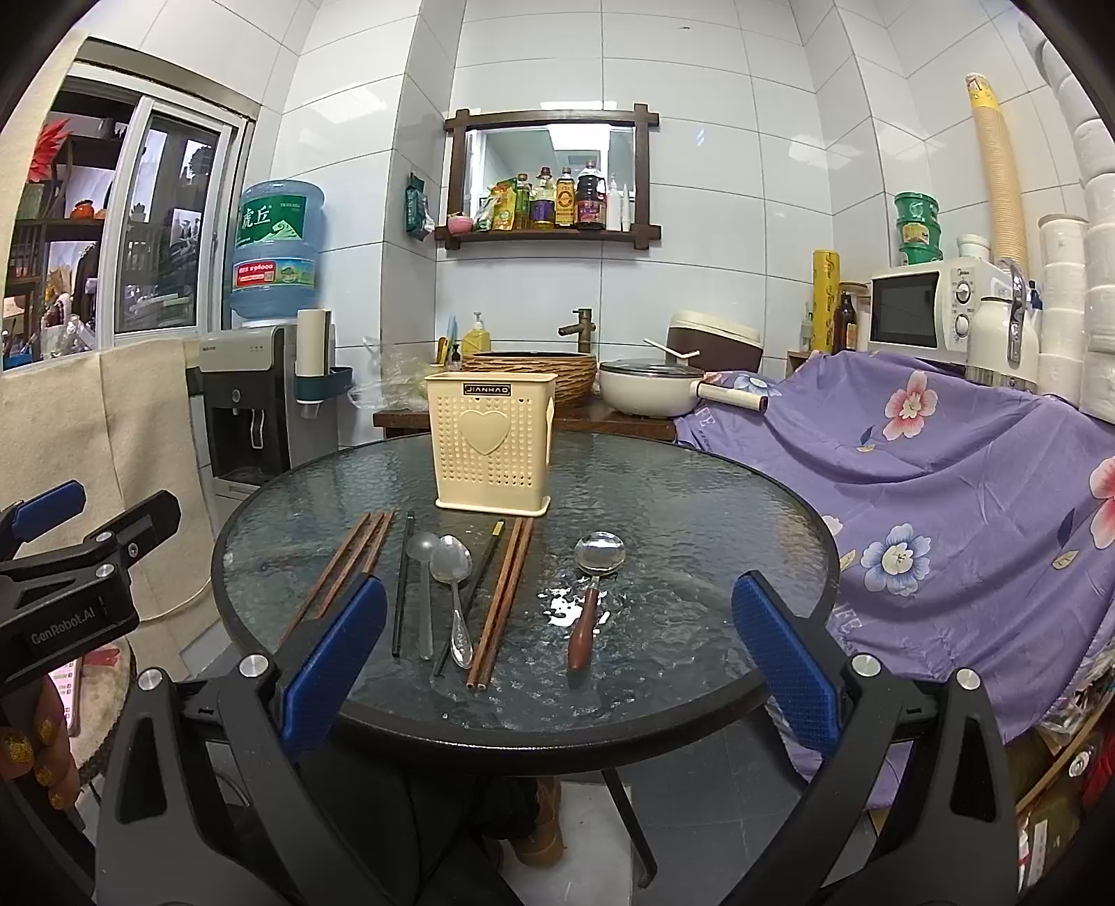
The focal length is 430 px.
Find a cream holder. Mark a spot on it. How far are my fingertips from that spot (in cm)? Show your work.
Where the fingertips would meet: pixel (560, 568), depth: about 12.9 cm
Cream holder: pixel (491, 442), depth: about 47.0 cm
Ahead = object depth - fingertip depth = 47.0 - 12.9 = 34.1 cm
Right of the fingertips: about -7.3 cm
Down from the fingertips: about -4.5 cm
Straight-line distance = sqrt(ahead^2 + right^2 + down^2) = sqrt(34.1^2 + (-7.3)^2 + (-4.5)^2) = 35.2 cm
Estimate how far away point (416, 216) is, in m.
1.113
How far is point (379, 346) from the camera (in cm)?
110.6
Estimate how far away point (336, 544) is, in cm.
39.7
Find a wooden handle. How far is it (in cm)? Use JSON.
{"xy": [591, 593], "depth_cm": 32.7}
